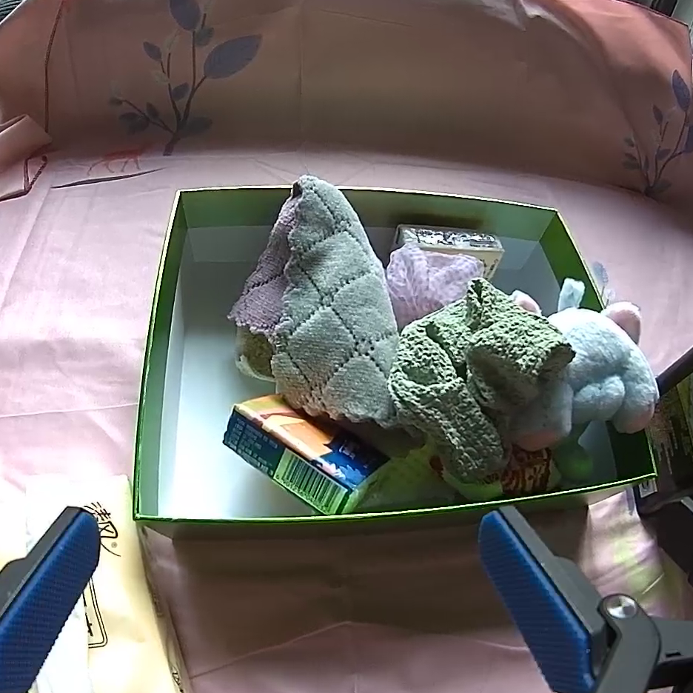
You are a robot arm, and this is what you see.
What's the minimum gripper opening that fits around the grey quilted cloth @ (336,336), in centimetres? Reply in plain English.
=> The physical width of the grey quilted cloth @ (336,336) comes out to 5.8 centimetres.
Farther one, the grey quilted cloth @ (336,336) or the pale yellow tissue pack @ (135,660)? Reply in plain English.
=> Comparing the grey quilted cloth @ (336,336) with the pale yellow tissue pack @ (135,660), the object at greater depth is the grey quilted cloth.
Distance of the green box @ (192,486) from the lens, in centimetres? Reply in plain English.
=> Relative to the camera, the green box @ (192,486) sits at a depth of 25.3 centimetres.
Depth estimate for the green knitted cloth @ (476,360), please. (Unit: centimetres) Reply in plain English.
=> The range from the camera to the green knitted cloth @ (476,360) is 19.0 centimetres.
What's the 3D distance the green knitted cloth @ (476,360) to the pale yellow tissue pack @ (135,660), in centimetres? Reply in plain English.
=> Measured point to point, the green knitted cloth @ (476,360) and the pale yellow tissue pack @ (135,660) are 20.4 centimetres apart.
